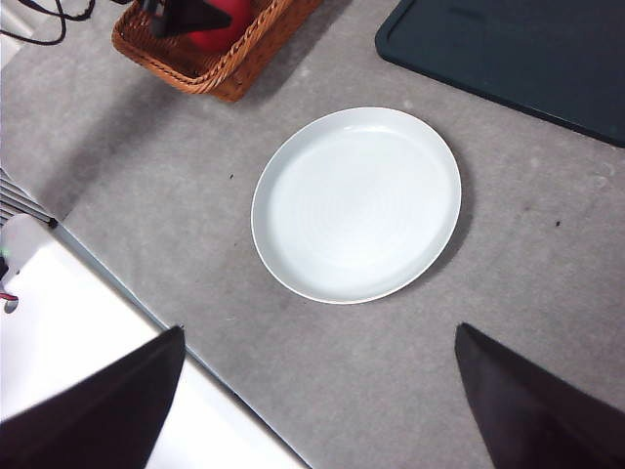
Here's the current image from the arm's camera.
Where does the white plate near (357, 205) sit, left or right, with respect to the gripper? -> It's right for the white plate near (357, 205).
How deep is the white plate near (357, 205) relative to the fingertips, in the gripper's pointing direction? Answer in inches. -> Approximately 10.6 inches.
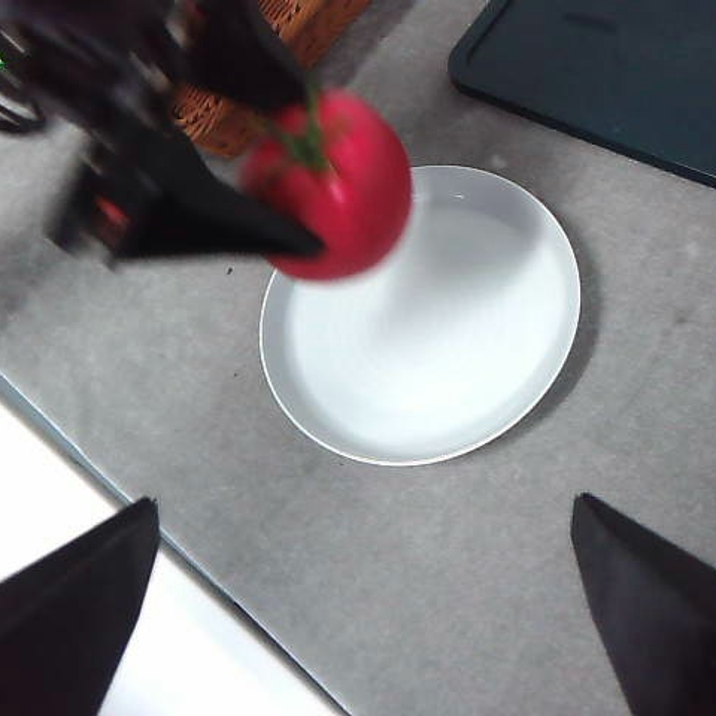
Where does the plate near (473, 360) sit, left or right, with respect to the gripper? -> It's right for the plate near (473, 360).
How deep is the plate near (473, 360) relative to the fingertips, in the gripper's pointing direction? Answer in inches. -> Approximately 9.5 inches.
